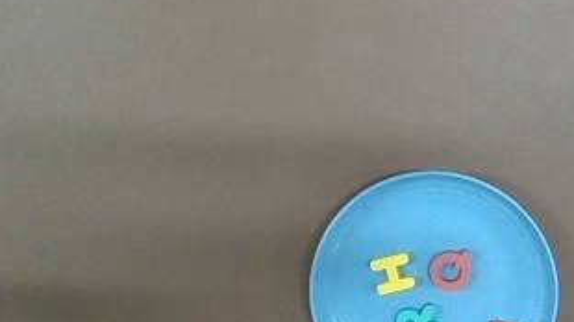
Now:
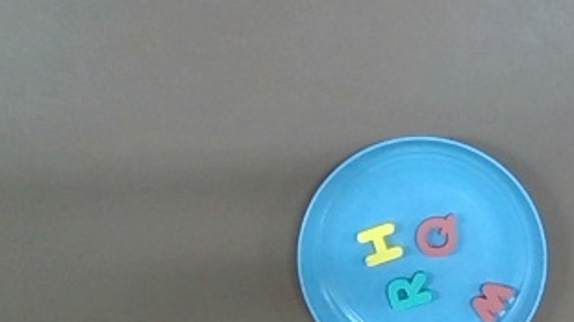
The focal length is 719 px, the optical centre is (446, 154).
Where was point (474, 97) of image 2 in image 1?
[499, 135]
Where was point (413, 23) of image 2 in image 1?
[445, 56]
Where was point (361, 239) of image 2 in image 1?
[375, 267]
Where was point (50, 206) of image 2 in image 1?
[66, 207]
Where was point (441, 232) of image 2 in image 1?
[455, 266]
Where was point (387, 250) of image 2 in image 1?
[399, 280]
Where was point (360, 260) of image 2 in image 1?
[371, 287]
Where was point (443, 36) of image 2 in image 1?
[473, 72]
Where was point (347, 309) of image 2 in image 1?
out of view
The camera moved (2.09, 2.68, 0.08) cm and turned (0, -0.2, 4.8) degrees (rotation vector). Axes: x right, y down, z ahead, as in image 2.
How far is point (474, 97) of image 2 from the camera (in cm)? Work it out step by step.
Same point in image 1: (499, 135)
Lens distortion: small
With the camera's turn undone = (499, 135) rotated by (0, 0.2, -4.8) degrees = (500, 131)
Parallax in y = 131 − 97 = 34 px
Pixels from centre = 131 − 154 = -23 px
Depth = (focal length × move down − pixels from centre × move ahead) ÷ parallax = (719 × 2.68 − (-23) × 0.08) ÷ 34 = (1926.92 − (-1.84)) ÷ 34 = 1928.76 ÷ 34 = 56.7 cm
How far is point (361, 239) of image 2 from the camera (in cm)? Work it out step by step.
Same point in image 1: (375, 267)
Lens distortion: small
With the camera's turn undone = (375, 267) rotated by (0, 0.2, -4.8) degrees = (387, 272)
Parallax in y = 272 − 239 = 33 px
Pixels from centre = 272 − 154 = 118 px
Depth = (focal length × move down − pixels from centre × move ahead) ÷ parallax = (719 × 2.68 − 118 × 0.08) ÷ 33 = (1926.92 − 9.44) ÷ 33 = 1917.48 ÷ 33 = 58.1 cm
